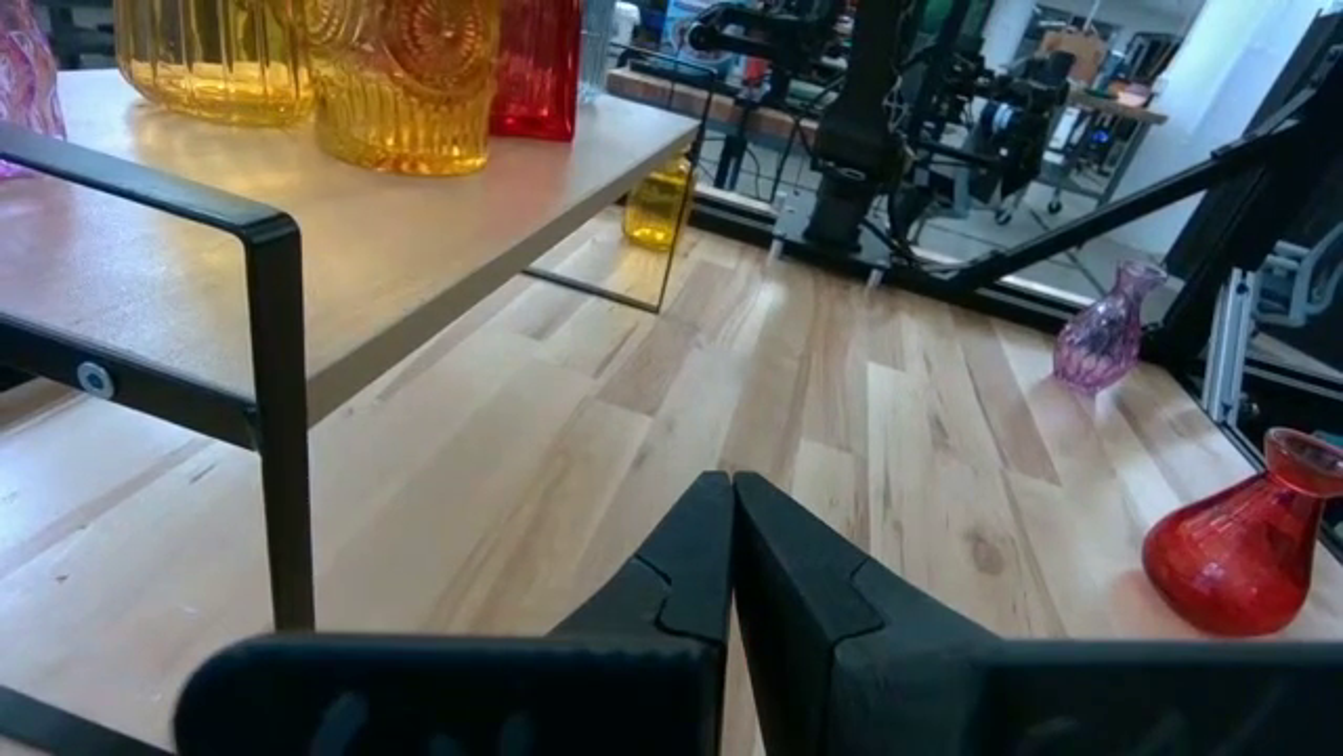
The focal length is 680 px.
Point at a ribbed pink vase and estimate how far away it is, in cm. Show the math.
Position in the image: (1098, 345)
Edge pixels: (1091, 307), (1138, 349)
Size in the image = √((1138 − 1091)² + (349 − 307)²) = 63 px
Actual size ≈ 5.1 cm
Distance = focal length × actual size / size in the image = 680 × 5.1 / 63 = 55.0 cm
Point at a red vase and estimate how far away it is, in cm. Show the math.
Position in the image: (1228, 549)
Edge pixels: (1204, 628), (1275, 428)
Size in the image = √((1275 − 1204)² + (628 − 428)²) = 212 px
Actual size ≈ 10.7 cm
Distance = focal length × actual size / size in the image = 680 × 10.7 / 212 = 34.3 cm
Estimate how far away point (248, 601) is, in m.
0.247
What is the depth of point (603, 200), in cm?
28.7
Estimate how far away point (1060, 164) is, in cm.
465.8
